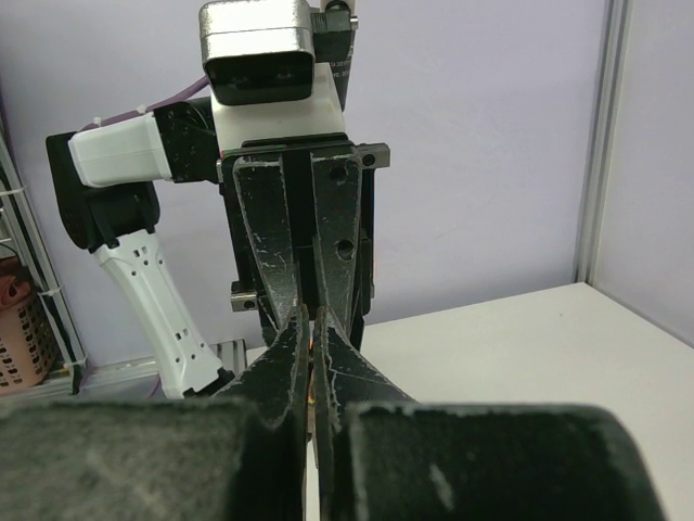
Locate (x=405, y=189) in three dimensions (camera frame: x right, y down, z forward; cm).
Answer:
(10.4, -12.9, 86.4)

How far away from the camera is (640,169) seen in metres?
0.84

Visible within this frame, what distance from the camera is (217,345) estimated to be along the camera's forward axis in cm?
87.9

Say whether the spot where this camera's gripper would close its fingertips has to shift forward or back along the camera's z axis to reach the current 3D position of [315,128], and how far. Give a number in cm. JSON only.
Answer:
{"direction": "forward", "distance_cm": 6.1}

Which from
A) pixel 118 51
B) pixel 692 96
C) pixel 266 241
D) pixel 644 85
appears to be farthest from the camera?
pixel 644 85

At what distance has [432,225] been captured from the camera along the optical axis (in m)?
0.91

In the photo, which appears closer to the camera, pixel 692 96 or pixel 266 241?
pixel 266 241

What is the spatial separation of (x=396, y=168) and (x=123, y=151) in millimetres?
534

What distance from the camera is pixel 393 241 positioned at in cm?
90.0

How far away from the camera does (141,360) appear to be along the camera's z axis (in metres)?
0.85

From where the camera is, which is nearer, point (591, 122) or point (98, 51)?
point (98, 51)

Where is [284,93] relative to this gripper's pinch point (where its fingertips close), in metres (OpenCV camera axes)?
(-0.015, -0.088, 0.048)

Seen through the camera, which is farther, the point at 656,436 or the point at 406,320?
the point at 406,320

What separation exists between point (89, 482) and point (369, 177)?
0.21 m

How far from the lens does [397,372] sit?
768mm

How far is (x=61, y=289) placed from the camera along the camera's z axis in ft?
2.51

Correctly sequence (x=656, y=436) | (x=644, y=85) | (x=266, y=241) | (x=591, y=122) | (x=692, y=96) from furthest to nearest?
(x=591, y=122)
(x=644, y=85)
(x=692, y=96)
(x=656, y=436)
(x=266, y=241)

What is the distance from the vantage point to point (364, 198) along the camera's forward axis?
0.761ft

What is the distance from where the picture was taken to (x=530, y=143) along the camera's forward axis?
0.89 meters

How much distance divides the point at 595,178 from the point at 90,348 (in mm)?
1004

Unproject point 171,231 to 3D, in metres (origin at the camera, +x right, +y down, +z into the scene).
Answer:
(-0.301, -0.049, 0.786)

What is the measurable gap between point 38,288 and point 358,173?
0.74 m

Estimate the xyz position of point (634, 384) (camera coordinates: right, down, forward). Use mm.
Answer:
(418, 181, 705)

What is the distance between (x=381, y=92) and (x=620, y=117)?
43.9 centimetres

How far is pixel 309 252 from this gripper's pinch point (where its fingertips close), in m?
0.07

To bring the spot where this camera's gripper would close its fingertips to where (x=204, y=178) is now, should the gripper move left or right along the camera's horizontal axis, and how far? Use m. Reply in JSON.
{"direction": "left", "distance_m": 0.092}

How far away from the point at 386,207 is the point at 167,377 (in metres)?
0.50
